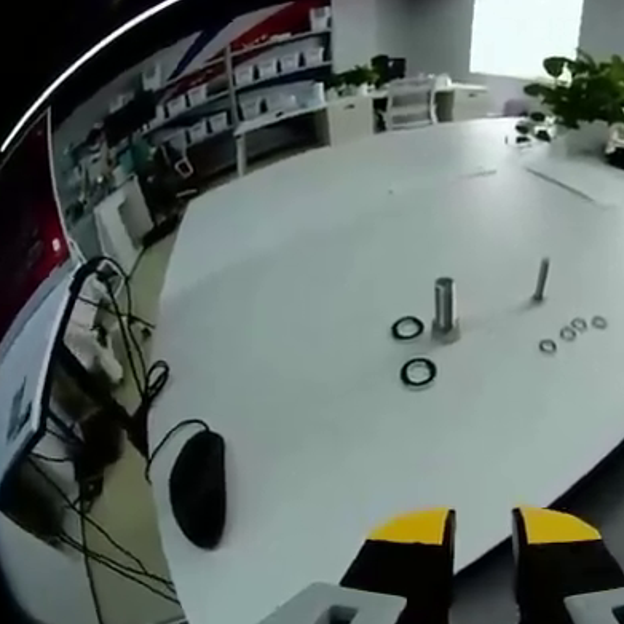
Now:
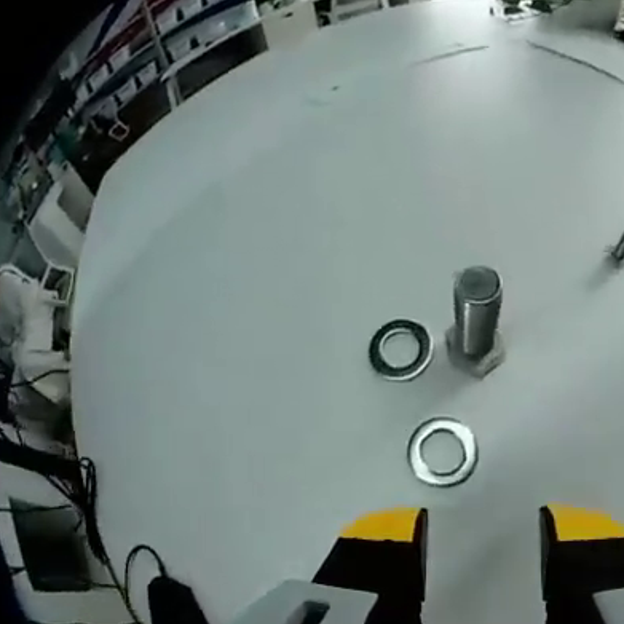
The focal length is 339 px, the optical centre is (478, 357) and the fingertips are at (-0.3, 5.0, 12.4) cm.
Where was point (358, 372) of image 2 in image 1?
[379, 336]
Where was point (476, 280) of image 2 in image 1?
[443, 280]
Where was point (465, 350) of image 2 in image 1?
[440, 325]
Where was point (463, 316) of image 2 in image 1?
[439, 303]
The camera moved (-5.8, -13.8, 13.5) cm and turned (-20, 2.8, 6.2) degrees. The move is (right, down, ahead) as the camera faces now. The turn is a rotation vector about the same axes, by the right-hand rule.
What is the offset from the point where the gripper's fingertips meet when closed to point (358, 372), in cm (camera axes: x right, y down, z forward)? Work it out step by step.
In image 1: (379, 336)
Lens distortion: small
Without the rotation = (379, 336) rotated by (20, -2.8, -6.2) degrees = (343, 222)
Disparity in y = 222 - 372 = -150 px
Pixels from centre = 222 - 357 = -135 px
Depth = (focal length × move down - pixels from centre × move ahead) / disparity = (339 × (-13.8) - (-135) × 13.5) / (-150) = (-4678.2 - (-1822.5)) / (-150) = -2855.7 / (-150) = 19.0 cm
Right of the camera ≈ -7.1 cm
Down from the camera ≈ 0.9 cm
From the fingertips = (right, down, depth) - fingertips = (-7.1, 0.9, 19.0) - (-0.3, 5.0, 12.4) = (-6.8, -4.1, 6.6) cm
Between the fingers? no
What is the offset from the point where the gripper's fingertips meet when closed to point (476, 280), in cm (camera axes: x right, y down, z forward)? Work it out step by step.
In image 1: (443, 280)
Lens distortion: small
Without the rotation = (443, 280) rotated by (20, -2.8, -6.2) degrees = (402, 144)
Disparity in y = 144 - 280 = -136 px
Pixels from centre = 144 - 357 = -213 px
Depth = (focal length × move down - pixels from centre × move ahead) / disparity = (339 × (-13.8) - (-213) × 13.5) / (-136) = (-4678.2 - (-2875.5)) / (-136) = -1802.7 / (-136) = 13.3 cm
Right of the camera = (x - centre x) × depth / focal length = (476 - 478) × 13.3 / 339 = -0.1 cm
Down from the camera = (y - centre y) × depth / focal length = (280 - 357) × 13.3 / 339 = -3.0 cm
From the fingertips = (right, down, depth) - fingertips = (-0.1, -3.0, 13.3) - (-0.3, 5.0, 12.4) = (0.2, -8.0, 0.9) cm
Between the fingers? no
